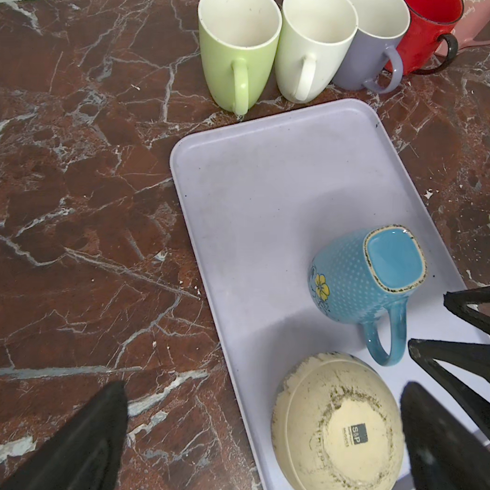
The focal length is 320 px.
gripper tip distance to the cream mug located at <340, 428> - 15.3 centimeters
